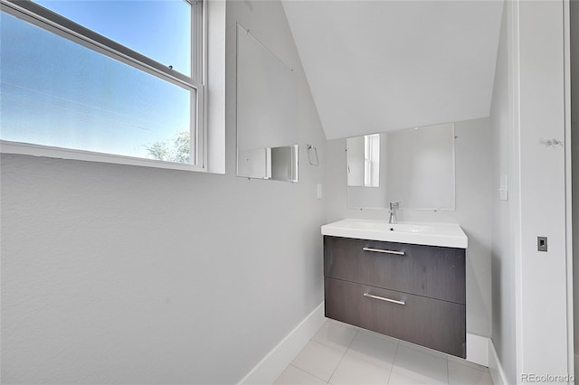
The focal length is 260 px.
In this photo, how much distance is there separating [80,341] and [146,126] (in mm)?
785

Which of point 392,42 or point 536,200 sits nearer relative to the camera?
point 536,200

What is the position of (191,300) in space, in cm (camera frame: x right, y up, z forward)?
(-44, -48, 114)

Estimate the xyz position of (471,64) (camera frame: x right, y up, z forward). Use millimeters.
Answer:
(1157, 812, 1629)

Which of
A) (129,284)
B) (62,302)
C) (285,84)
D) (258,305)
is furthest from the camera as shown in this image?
(285,84)

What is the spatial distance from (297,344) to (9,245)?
1.77 m

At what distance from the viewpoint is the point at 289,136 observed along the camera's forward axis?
6.17ft

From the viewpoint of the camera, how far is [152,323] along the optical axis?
99 centimetres

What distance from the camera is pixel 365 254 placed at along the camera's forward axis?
181 centimetres

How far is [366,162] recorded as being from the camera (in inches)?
88.4

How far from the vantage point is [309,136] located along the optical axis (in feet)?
7.05

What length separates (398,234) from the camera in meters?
1.66

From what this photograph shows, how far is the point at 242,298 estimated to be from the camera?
4.68 feet

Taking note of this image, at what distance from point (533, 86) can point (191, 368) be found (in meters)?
1.87

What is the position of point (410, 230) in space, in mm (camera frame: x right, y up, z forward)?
(925, -288, 1966)

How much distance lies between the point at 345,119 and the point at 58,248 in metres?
2.04

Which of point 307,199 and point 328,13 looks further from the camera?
point 307,199

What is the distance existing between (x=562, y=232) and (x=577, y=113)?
2.08 ft

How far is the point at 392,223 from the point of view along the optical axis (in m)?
2.09

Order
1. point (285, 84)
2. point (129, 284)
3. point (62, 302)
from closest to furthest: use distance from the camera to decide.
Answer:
point (62, 302) → point (129, 284) → point (285, 84)

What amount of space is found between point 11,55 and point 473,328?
2.75 metres

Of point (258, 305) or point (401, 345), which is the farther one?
point (401, 345)

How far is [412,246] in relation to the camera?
1645 mm
